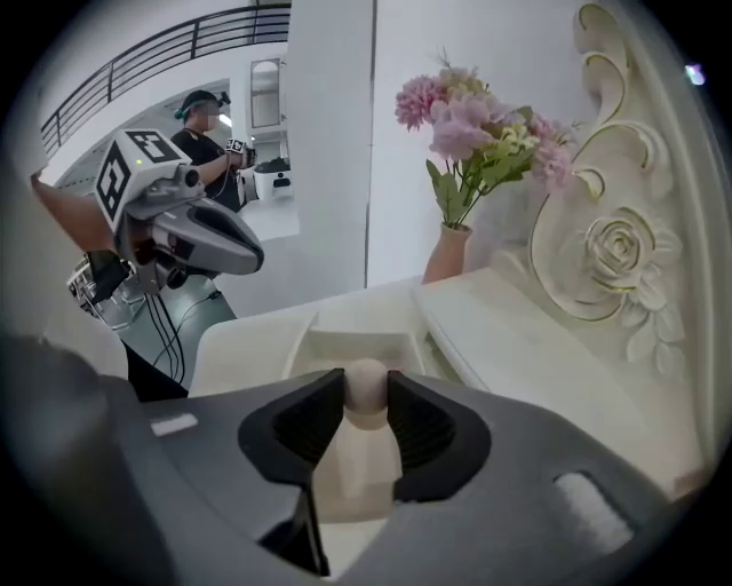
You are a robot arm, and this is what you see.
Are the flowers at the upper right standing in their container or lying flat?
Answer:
Standing in their container
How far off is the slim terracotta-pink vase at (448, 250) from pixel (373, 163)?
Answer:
About 43.6 cm, straight-line.
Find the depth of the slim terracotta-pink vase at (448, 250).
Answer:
I'd say 21.5 cm.
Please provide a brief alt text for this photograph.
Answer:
Gripper holding a small, pale, rounded object
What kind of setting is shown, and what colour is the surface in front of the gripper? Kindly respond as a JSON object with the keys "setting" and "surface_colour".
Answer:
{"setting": "indoor room", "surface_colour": "white"}
